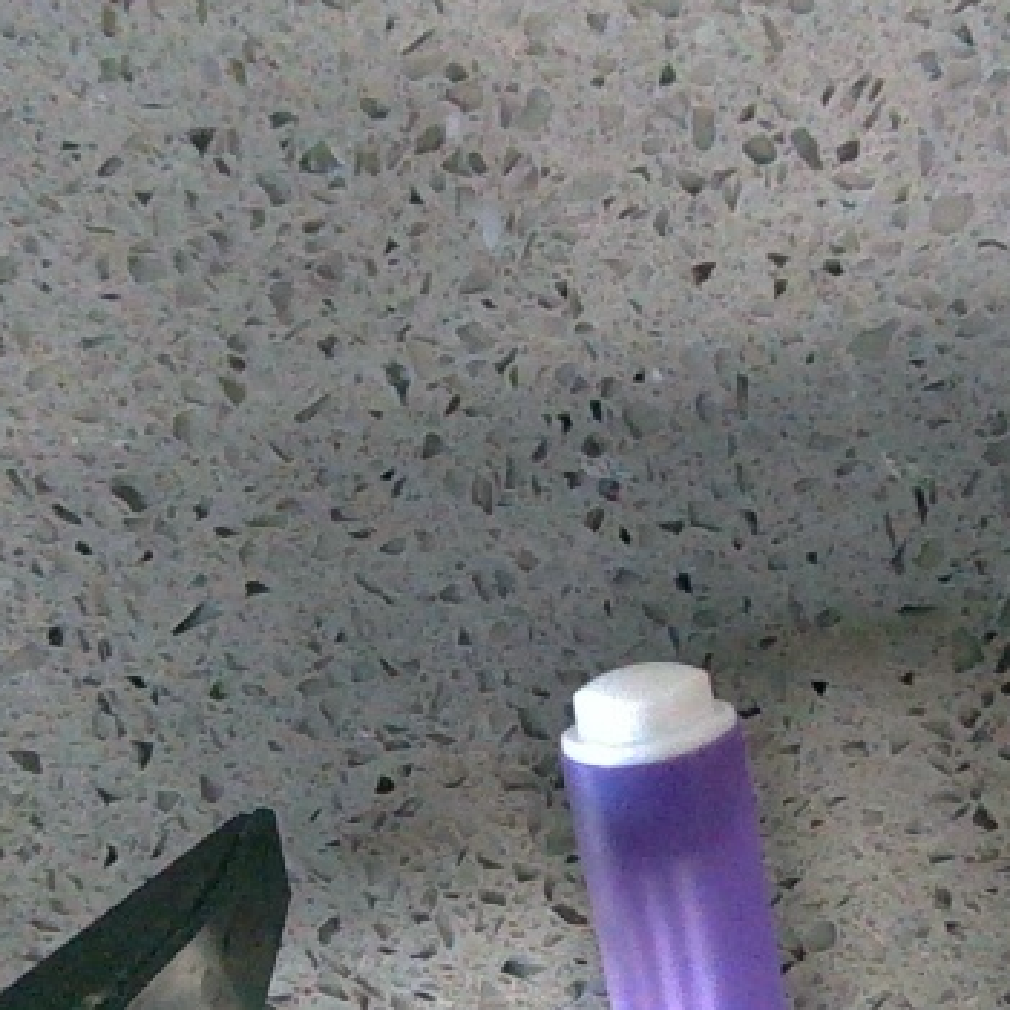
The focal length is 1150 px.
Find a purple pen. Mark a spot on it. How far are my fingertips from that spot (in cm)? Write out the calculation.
Where the fingertips would meet: at (733, 864), depth: about 10.2 cm
Purple pen: at (654, 761), depth: about 9.5 cm
Ahead = object depth - fingertip depth = 9.5 - 10.2 = -0.7 cm
Right of the fingertips: about -0.7 cm
Down from the fingertips: about -1.0 cm
Total distance = sqrt(ahead^2 + right^2 + down^2) = sqrt((-0.7)^2 + (-0.7)^2 + (-1.0)^2) = 1.4 cm
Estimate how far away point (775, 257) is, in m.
0.100
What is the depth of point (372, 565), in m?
0.105
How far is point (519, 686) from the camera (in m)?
0.106
